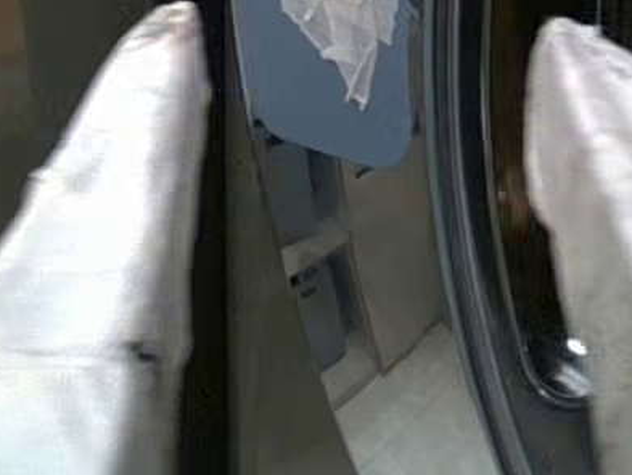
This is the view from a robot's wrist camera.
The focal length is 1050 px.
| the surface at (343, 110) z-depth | 7 inches. |
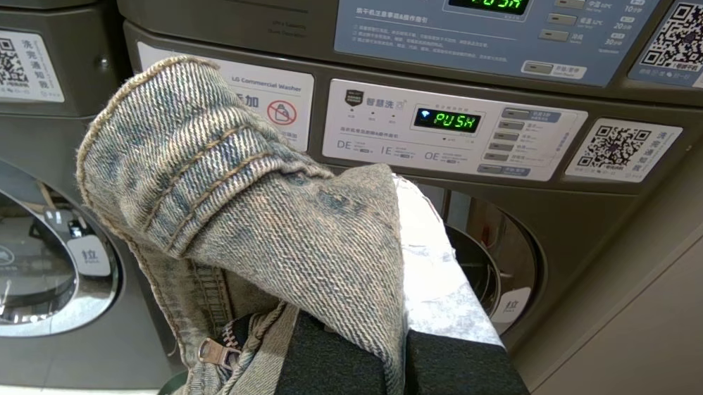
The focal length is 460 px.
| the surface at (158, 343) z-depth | 39 inches. |
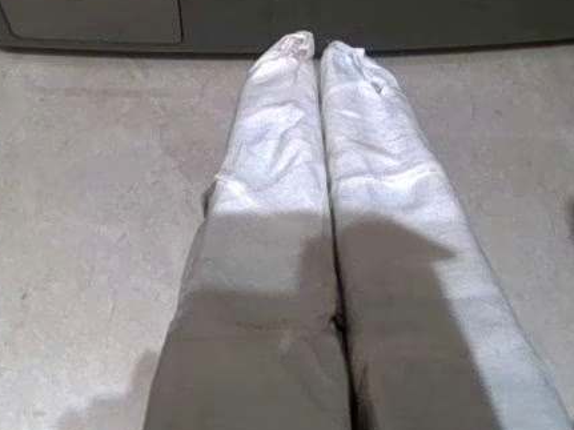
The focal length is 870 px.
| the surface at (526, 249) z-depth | 33 inches. |
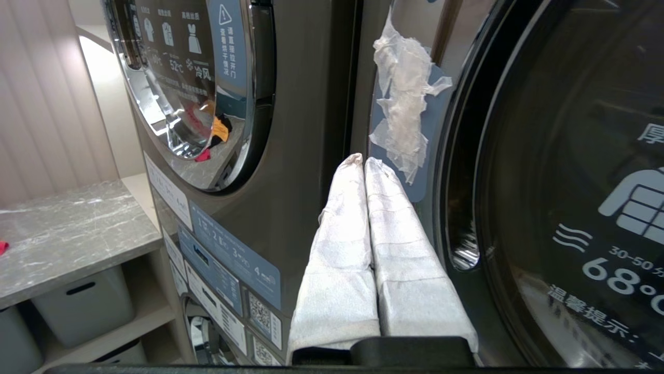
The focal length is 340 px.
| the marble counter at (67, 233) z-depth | 43 inches. |
